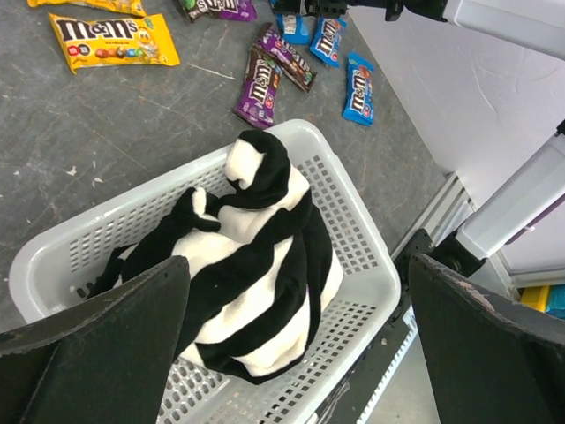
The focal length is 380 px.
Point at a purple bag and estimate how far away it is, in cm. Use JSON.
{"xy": [255, 108], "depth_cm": 52.7}
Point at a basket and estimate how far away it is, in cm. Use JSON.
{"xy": [60, 261], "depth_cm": 30.4}
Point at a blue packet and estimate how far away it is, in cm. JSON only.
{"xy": [359, 103], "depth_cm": 67.5}
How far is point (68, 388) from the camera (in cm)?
7.2
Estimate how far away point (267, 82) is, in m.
0.546
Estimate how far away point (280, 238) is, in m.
0.422
